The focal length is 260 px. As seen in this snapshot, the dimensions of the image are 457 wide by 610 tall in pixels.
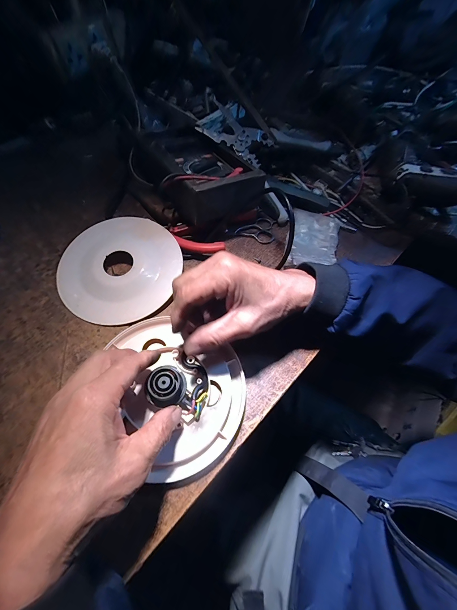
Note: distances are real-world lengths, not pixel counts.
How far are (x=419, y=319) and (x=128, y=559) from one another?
0.414 metres

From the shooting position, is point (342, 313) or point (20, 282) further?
point (20, 282)

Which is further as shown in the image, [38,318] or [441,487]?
[38,318]

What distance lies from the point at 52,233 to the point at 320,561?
0.570 metres

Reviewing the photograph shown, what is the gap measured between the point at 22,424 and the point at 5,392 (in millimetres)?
41

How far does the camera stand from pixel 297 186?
420mm

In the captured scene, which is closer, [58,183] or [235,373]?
[235,373]

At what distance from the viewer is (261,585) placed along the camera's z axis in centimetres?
39.1

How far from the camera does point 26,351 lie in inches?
10.96

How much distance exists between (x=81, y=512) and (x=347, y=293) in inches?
10.27

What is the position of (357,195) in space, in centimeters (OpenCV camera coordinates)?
(19.6, -16.6, 39.5)

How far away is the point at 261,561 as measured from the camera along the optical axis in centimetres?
40.6

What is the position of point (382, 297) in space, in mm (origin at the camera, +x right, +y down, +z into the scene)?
(156, -8, 263)

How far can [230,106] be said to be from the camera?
478mm

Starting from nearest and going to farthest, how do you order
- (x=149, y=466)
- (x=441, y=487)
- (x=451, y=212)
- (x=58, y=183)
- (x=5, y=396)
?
(x=149, y=466), (x=441, y=487), (x=5, y=396), (x=451, y=212), (x=58, y=183)

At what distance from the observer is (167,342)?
0.285 metres

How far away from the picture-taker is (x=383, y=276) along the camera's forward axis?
262 millimetres

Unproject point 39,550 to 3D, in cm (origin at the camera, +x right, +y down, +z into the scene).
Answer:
(-9.7, 12.6, 13.2)

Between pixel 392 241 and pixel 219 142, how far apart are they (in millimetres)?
296

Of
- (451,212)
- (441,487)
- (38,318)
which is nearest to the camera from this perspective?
(441,487)

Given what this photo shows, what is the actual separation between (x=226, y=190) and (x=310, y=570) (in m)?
0.504

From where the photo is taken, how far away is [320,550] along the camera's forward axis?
1.142 feet

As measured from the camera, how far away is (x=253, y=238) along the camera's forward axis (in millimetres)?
378
